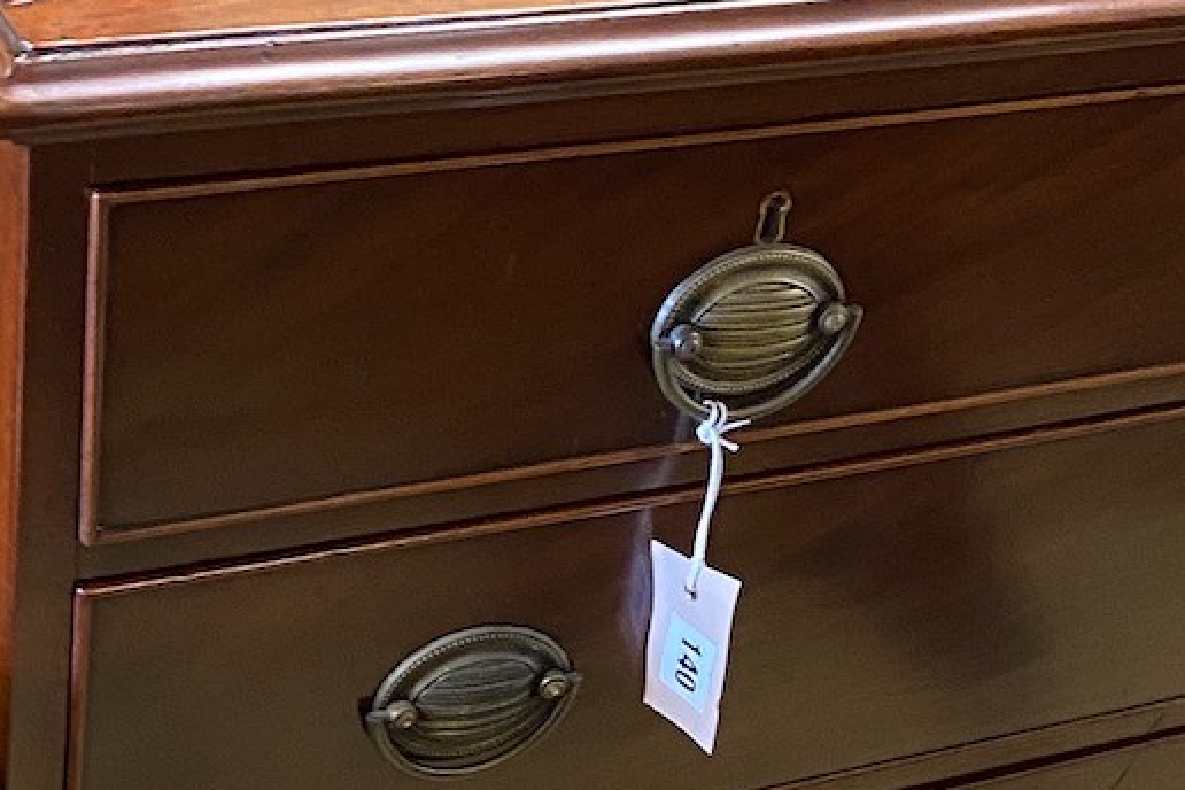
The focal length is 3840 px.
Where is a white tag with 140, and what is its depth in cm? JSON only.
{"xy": [692, 614], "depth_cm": 136.7}
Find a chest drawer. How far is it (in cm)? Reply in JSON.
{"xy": [965, 589], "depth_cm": 146.1}
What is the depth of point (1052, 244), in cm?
136.7
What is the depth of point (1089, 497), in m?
1.462
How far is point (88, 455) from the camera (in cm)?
123.2
